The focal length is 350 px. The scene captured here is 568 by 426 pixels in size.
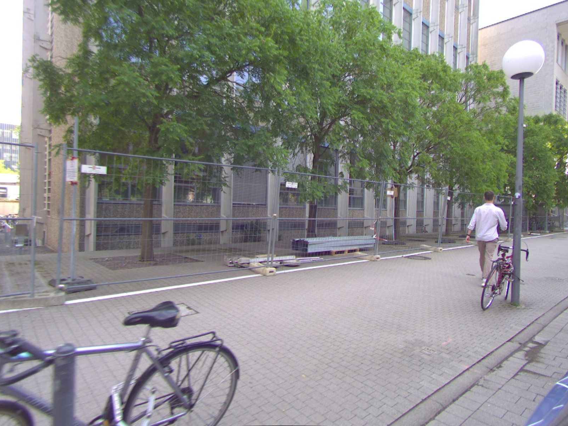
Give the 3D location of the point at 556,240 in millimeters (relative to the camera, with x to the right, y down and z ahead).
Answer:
(12790, 1242, 16524)

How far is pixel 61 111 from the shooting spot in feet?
20.5

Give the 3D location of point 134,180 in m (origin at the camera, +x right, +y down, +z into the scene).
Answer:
(-8.64, -1.79, 20.31)

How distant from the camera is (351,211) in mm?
21920

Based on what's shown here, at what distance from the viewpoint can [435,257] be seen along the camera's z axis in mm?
9874

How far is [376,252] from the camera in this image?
1034 centimetres

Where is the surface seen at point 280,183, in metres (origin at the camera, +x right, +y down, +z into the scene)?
(-0.07, -0.54, 6.75)

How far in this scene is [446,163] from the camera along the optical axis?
13790mm

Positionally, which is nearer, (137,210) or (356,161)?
(356,161)

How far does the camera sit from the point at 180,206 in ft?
47.5

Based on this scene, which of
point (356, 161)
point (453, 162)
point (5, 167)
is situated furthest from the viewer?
point (453, 162)

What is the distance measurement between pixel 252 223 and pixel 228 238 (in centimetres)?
172

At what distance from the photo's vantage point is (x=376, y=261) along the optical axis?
29.1 feet

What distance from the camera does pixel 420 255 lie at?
1031cm

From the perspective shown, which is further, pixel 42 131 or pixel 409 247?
pixel 42 131

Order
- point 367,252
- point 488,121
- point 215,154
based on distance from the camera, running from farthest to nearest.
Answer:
point 488,121 > point 367,252 > point 215,154

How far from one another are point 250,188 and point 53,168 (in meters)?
8.96

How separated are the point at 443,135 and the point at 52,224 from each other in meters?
17.8

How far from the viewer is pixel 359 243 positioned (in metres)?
10.5

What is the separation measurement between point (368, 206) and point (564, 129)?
47.7 feet

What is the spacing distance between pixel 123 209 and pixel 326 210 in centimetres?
1118

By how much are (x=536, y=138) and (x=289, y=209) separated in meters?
14.6

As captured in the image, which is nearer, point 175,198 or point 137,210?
point 137,210
